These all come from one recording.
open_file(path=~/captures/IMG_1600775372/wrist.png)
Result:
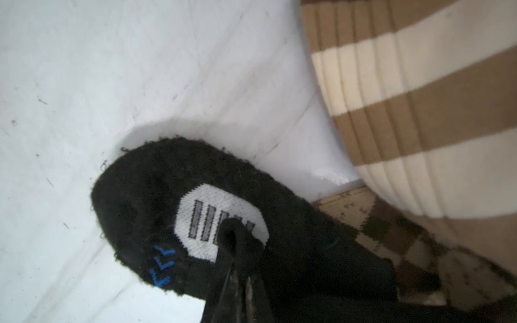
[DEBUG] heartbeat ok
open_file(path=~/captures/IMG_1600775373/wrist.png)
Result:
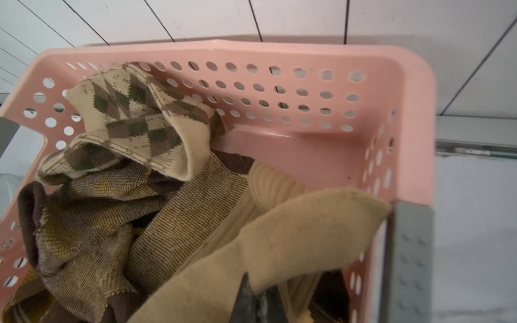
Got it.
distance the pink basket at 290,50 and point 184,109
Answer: roughly 7.6 centimetres
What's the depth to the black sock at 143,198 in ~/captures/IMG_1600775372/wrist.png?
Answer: roughly 9.3 centimetres
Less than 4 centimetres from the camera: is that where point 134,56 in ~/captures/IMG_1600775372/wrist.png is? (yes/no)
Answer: no
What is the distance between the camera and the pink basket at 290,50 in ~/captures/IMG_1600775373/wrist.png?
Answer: roughly 11.3 centimetres
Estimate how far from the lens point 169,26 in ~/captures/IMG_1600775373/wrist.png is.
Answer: roughly 16.5 centimetres
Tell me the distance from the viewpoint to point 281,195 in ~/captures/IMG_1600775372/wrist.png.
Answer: roughly 9.6 centimetres
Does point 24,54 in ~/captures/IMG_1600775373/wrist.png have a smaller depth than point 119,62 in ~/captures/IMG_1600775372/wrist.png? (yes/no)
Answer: no
